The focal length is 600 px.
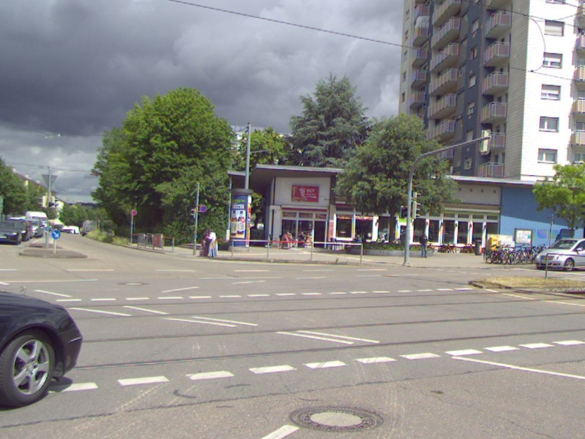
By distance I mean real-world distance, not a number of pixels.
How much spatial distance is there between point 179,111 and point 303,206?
1696cm

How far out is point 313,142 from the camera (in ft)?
223

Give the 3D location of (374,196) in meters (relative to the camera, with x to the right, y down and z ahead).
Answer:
(5.34, -1.44, 38.75)

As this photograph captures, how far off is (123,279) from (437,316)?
8381 mm

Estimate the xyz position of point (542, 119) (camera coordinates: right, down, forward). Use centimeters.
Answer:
(2255, -863, 5342)

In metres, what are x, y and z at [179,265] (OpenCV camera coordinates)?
(-4.10, 1.61, 21.69)

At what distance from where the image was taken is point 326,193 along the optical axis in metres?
49.3

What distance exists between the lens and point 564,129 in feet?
175

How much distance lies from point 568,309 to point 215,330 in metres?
7.53

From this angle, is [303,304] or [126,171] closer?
[303,304]

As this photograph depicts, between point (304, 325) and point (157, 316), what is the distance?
247 centimetres

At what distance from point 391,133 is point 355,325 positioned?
101 feet

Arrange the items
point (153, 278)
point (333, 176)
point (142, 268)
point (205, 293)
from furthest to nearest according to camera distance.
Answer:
point (333, 176) > point (142, 268) > point (153, 278) > point (205, 293)

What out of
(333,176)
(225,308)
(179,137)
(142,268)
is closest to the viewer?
(225,308)

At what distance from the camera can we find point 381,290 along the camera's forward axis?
47.9ft

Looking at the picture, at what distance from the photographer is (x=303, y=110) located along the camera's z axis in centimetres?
7103

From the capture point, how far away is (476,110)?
196 ft

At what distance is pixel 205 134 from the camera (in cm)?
5506

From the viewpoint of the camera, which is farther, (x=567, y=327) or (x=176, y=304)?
(x=176, y=304)

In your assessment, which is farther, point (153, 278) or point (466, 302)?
point (153, 278)

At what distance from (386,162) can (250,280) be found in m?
24.5

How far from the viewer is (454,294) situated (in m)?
14.2

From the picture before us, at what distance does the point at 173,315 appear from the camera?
981 centimetres
